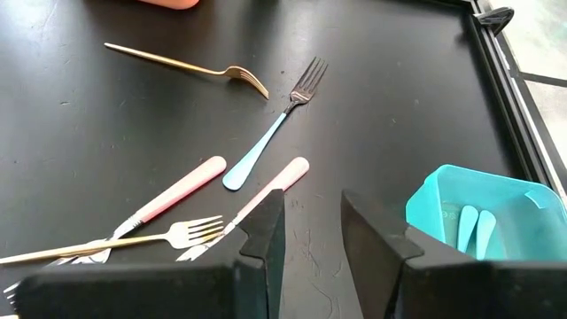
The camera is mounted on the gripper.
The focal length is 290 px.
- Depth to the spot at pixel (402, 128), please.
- About 377 mm.
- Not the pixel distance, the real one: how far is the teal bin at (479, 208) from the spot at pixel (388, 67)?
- About 231 mm.
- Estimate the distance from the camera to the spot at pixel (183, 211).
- About 281 mm.
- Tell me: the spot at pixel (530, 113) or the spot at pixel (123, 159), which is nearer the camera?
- The spot at pixel (123, 159).
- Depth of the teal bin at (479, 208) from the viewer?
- About 323 mm.
